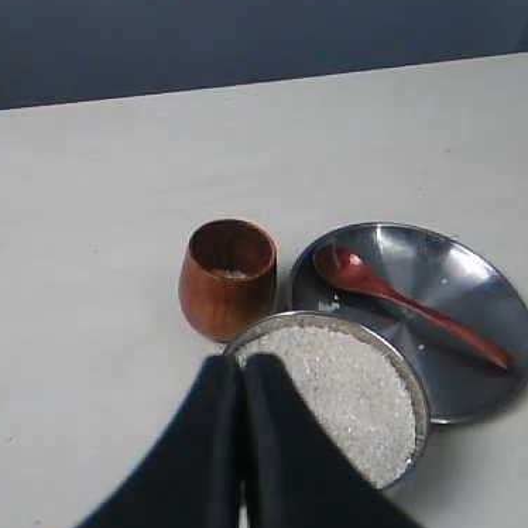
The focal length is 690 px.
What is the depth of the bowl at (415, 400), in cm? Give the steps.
Real span ≈ 12.7 cm
Edge pixels: (272, 316), (420, 450)
Span in pixels = sqrt((420 - 272)^2 + (450 - 316)^2) = 200 px
Distance = focal length * real span / span in pixels = 690 * 12.7 / 200 = 43.8 cm
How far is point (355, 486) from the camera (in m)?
0.077
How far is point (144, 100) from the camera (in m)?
0.791
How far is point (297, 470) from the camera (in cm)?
8.0
